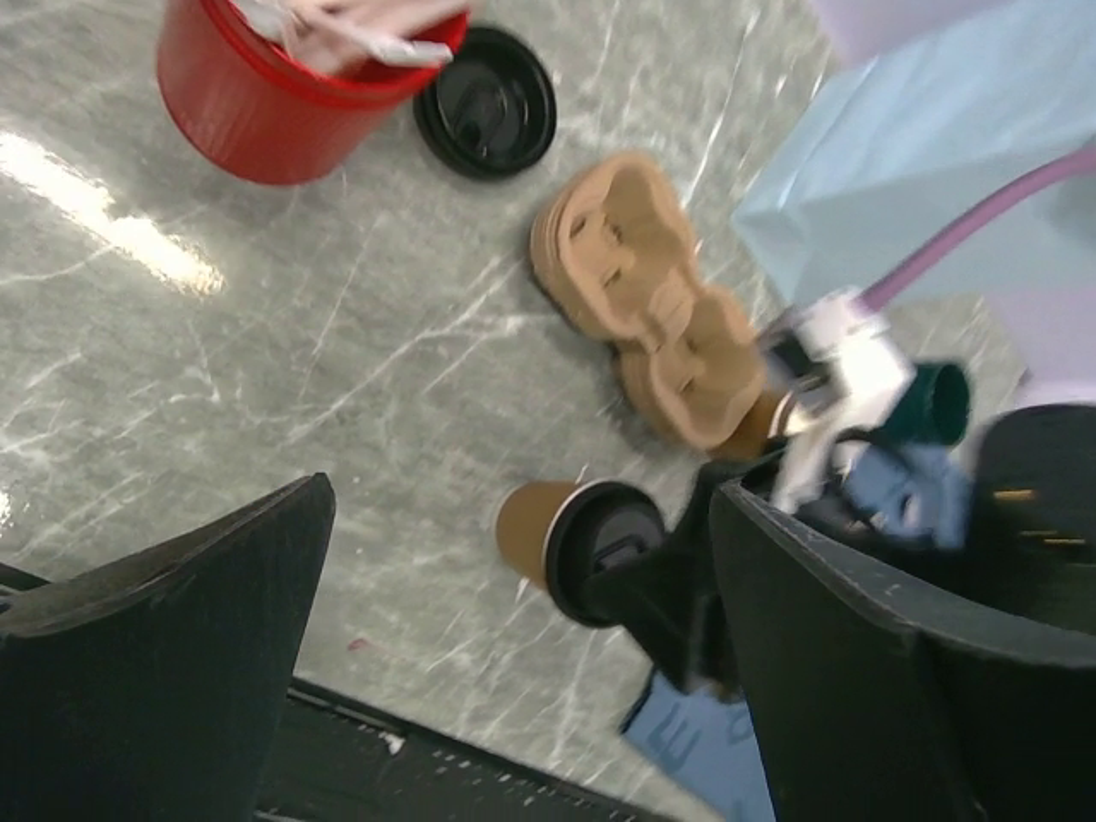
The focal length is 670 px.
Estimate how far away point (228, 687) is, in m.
0.102
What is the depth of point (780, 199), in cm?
54.8
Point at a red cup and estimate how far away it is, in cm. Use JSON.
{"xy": [271, 120], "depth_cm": 28.9}
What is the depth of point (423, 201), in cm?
42.8
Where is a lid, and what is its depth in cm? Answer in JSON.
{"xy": [485, 115], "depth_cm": 42.8}
